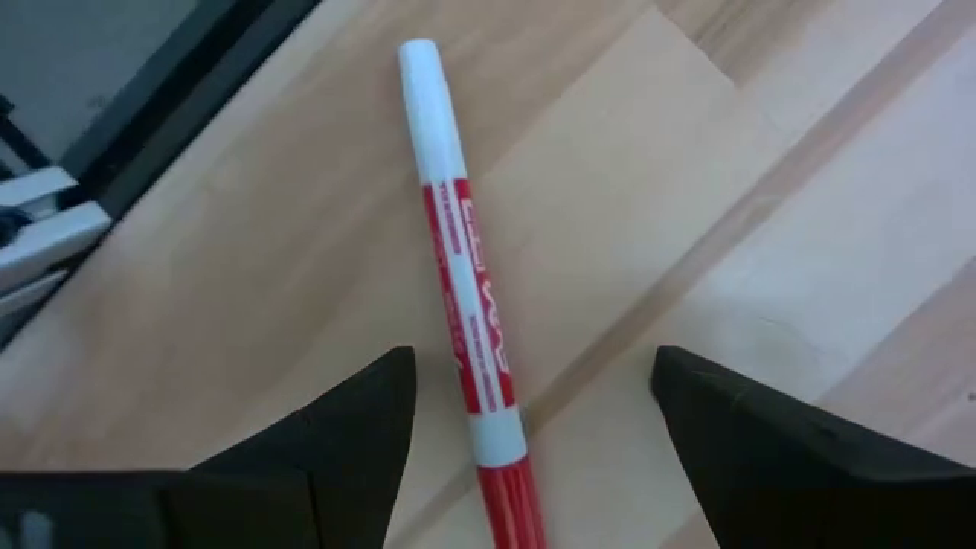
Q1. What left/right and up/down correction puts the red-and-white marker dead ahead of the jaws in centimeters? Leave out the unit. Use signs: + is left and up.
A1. (1.5, 1.6)

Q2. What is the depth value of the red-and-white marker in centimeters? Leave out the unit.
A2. 9.6

